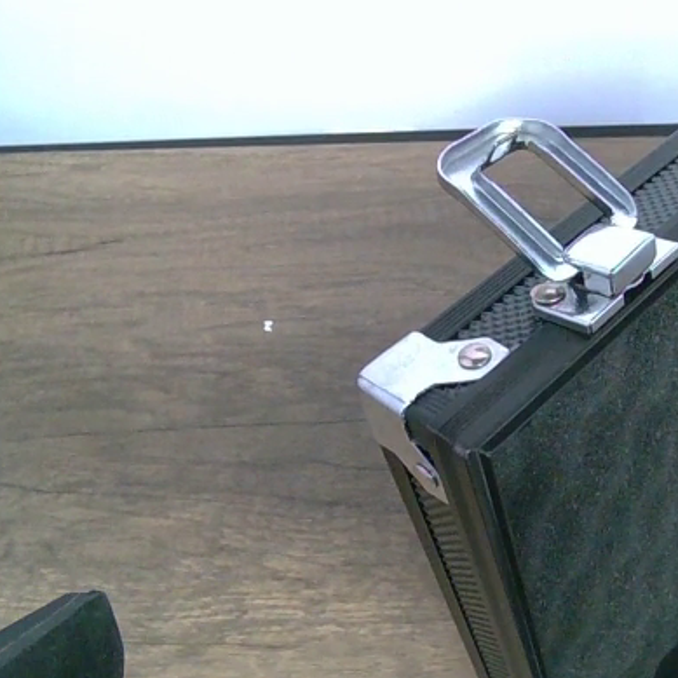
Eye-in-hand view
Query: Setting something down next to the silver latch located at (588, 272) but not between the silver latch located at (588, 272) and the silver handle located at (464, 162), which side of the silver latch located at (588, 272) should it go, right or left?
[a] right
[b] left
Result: a
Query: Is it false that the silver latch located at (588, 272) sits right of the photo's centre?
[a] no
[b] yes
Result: a
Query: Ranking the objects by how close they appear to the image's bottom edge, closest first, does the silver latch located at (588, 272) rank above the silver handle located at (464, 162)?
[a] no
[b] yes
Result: b
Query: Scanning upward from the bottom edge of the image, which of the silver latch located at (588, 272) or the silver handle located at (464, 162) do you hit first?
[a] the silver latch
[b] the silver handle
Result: a
